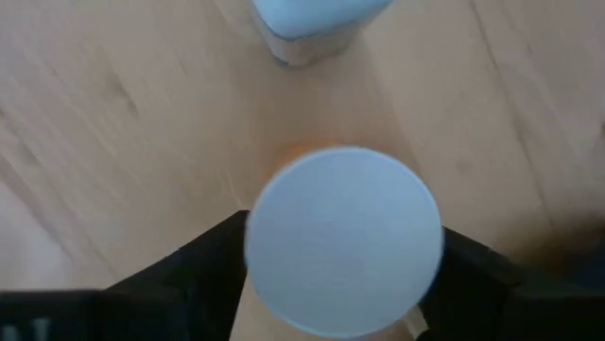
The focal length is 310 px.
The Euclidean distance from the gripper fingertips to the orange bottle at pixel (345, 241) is 3.7 centimeters.
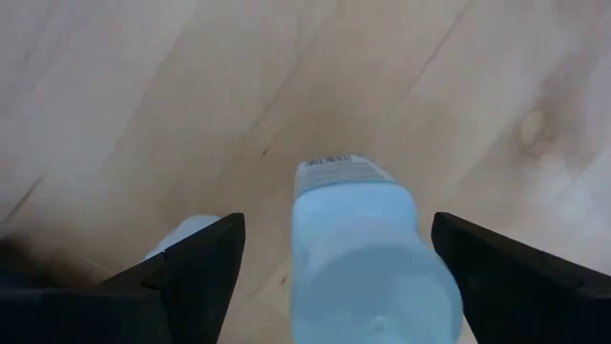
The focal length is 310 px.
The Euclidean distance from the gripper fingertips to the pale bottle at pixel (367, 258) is 4.6 centimeters.
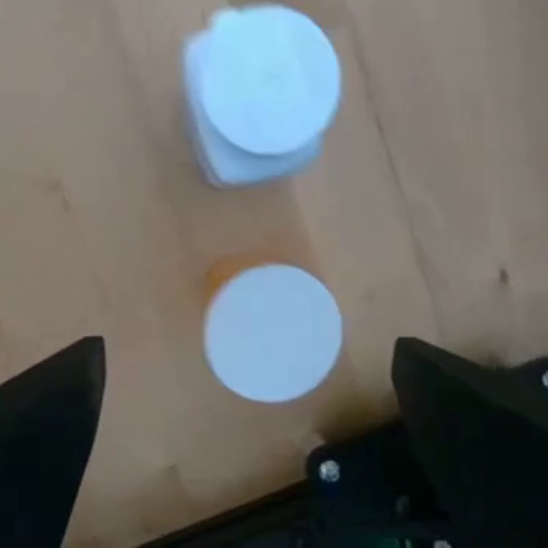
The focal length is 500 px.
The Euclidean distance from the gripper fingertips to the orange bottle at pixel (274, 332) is 4.8 centimeters.
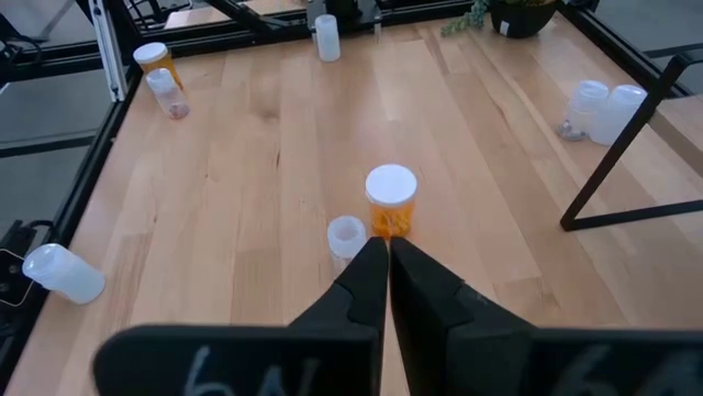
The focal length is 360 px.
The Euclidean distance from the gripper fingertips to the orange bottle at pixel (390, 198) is 19.6 centimeters.
